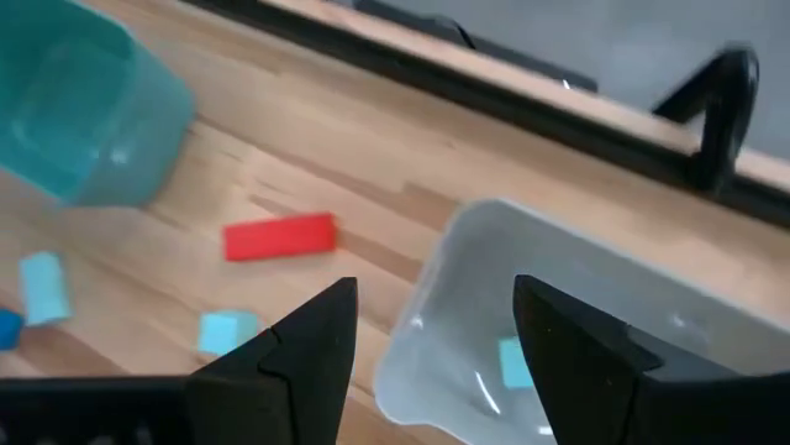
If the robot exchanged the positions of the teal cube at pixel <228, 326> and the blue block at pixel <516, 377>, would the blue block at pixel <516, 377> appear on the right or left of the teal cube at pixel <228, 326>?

Left.

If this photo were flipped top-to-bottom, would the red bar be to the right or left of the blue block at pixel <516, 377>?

Left.

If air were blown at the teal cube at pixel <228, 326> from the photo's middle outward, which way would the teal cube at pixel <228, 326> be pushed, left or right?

Left.

